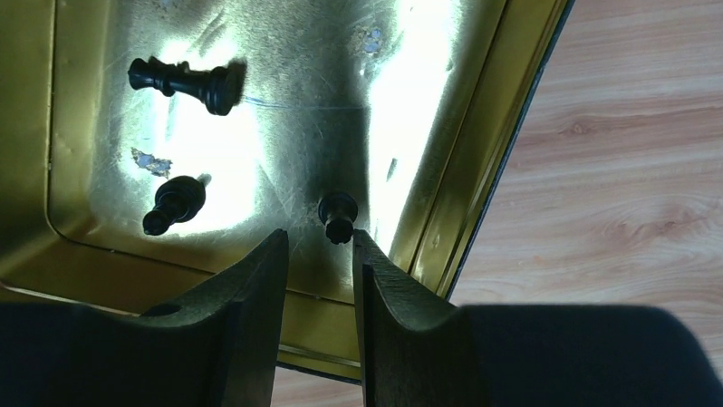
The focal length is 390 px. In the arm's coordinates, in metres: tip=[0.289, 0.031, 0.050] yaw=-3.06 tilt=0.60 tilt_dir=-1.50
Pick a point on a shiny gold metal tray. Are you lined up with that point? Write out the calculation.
Shiny gold metal tray: pixel (390, 58)
Going straight down, the gripper lands at: (321, 216)
Gap right in the picture ≈ 0.028 m
Gap up in the picture ≈ 0.067 m
Picture right, in the arm's axes = (cos(yaw), sin(yaw)) = (cos(-3.06), sin(-3.06)) = (-0.997, -0.082)
Picture up, in the arm's axes = (-sin(yaw), cos(yaw)) = (0.082, -0.997)
Move = gap right · picture right + gap up · picture up = 0.028 · (-0.997, -0.082) + 0.067 · (0.082, -0.997) = (-0.022, -0.069) m
Target = tip + move = (0.289, 0.031) + (-0.022, -0.069) = (0.267, -0.038) m
Length of the move = √((-0.022)² + (-0.069)²) = 0.072 m
Lined up (within 0.02 m)? 0.072 ≥ 0.02, so no
